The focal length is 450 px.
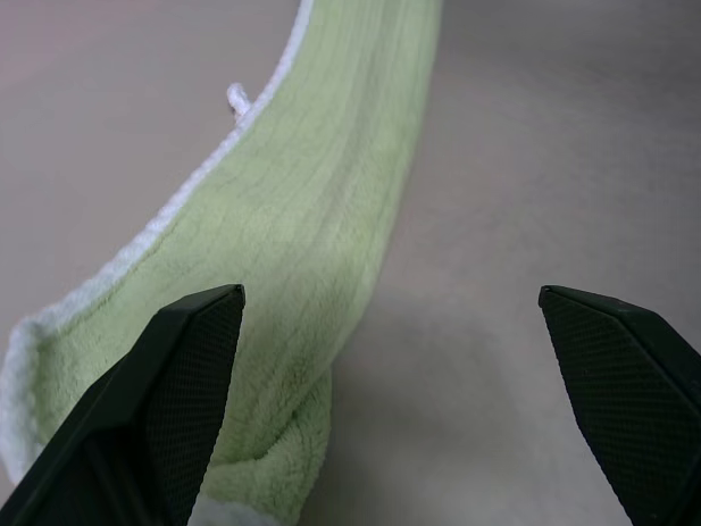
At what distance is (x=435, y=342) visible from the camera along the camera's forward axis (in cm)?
16.4

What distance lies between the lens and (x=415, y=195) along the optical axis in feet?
0.685

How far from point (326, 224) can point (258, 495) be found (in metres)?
0.105

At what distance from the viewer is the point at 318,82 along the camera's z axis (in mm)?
247

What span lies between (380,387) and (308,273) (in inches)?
1.97

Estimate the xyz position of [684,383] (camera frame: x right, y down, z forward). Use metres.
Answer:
(0.046, 0.017, 0.062)

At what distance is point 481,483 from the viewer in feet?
0.442

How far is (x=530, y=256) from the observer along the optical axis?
18.7 centimetres

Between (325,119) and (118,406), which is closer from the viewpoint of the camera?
(118,406)

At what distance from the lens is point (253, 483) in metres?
0.123

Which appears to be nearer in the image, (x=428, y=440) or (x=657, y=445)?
(x=657, y=445)

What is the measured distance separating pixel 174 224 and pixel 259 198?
3.7 centimetres

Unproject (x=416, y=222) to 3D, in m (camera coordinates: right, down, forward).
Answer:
(0.029, -0.018, 0.200)

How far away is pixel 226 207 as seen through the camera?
192 millimetres

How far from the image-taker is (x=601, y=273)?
0.180 m

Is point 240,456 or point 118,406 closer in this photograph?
point 118,406

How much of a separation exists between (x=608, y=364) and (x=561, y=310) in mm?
19

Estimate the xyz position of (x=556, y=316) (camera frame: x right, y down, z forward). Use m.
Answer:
(0.045, 0.012, 0.099)

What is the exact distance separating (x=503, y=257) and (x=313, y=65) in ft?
0.509

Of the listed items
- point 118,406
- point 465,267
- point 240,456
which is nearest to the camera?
point 118,406

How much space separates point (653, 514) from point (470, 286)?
0.377 ft

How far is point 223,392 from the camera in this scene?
88 mm

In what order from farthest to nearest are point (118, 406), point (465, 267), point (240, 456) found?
1. point (465, 267)
2. point (240, 456)
3. point (118, 406)
